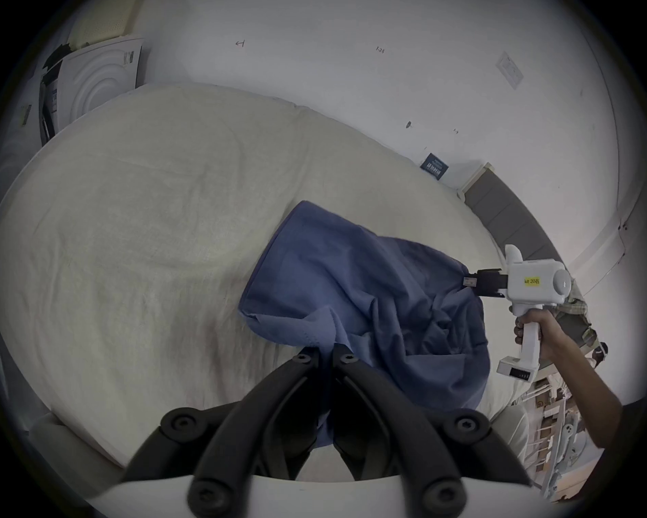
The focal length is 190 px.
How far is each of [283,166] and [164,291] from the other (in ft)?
0.96

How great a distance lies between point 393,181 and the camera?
0.55 m

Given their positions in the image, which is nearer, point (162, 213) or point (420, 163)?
point (162, 213)

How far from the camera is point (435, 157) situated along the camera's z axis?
0.96 meters

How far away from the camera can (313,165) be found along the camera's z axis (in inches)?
15.26

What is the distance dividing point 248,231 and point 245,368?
0.16 metres

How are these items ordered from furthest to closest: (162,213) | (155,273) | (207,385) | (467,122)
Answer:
(467,122), (162,213), (155,273), (207,385)

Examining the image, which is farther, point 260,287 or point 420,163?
point 420,163

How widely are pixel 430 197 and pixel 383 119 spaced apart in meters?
0.54

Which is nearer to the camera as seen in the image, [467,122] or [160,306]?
[160,306]

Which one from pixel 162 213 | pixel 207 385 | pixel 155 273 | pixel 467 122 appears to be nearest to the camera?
pixel 207 385

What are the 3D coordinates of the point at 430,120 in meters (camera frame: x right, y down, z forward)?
(0.593, -0.770, 0.787)

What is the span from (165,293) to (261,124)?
0.48 m

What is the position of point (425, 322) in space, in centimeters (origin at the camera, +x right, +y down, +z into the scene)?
(13.6, 8.5, 22.8)

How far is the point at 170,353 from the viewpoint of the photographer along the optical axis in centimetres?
12.8

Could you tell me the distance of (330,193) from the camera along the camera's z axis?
0.35 m

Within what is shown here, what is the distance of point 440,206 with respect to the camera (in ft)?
2.14

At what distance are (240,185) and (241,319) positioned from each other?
203 millimetres

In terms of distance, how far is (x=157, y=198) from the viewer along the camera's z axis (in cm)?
19.4

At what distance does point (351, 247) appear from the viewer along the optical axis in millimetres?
250

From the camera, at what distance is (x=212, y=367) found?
139 mm

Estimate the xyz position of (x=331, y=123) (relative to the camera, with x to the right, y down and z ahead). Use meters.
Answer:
(0.035, -0.588, 0.712)

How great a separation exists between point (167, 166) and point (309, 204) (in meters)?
0.25
